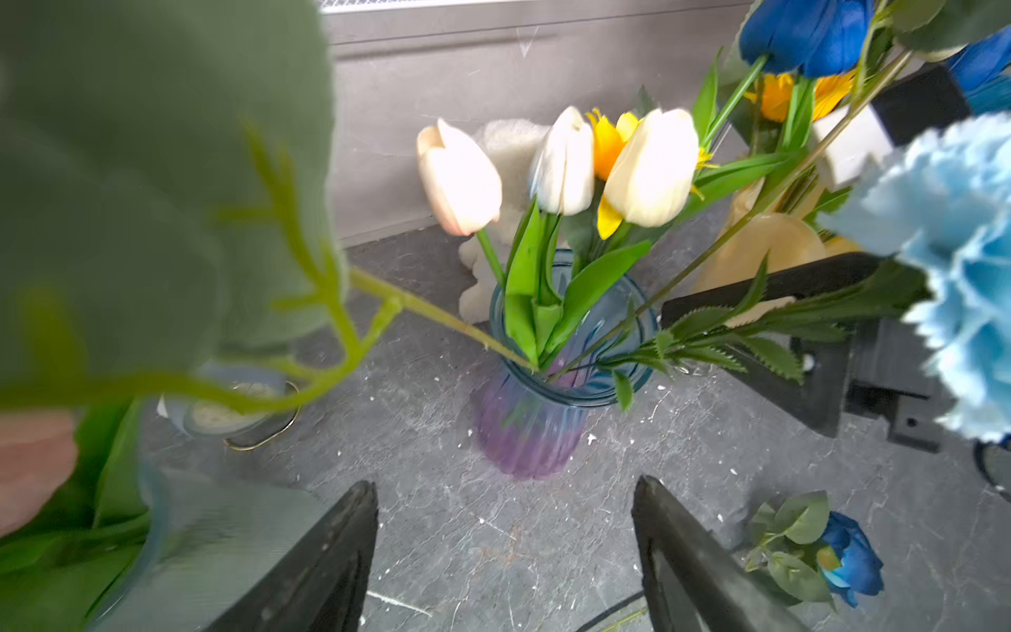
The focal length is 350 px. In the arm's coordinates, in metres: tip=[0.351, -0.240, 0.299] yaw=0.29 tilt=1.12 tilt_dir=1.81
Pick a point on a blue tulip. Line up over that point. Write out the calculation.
Blue tulip: at (858, 575)
Spot straight below the gripper: (476, 563)
Error right in the image ≈ 0.318 m
Error up in the image ≈ -0.011 m
Image right, in the arm's axes = (cos(yaw), sin(yaw)) = (cos(0.29), sin(0.29)) = (0.958, 0.286)
Image up, in the arm's axes = (-sin(yaw), cos(yaw)) = (-0.286, 0.958)
Move = error right × image right + error up × image up = 0.318 × (0.958, 0.286) + (-0.011) × (-0.286, 0.958) = (0.308, 0.080) m
Target = tip + move = (0.351, -0.240) + (0.308, 0.080) = (0.659, -0.160) m
Distance to move = √(0.308² + 0.080²) = 0.318 m
Already lined up (within 0.02 m)? 0.318 ≥ 0.02, so no
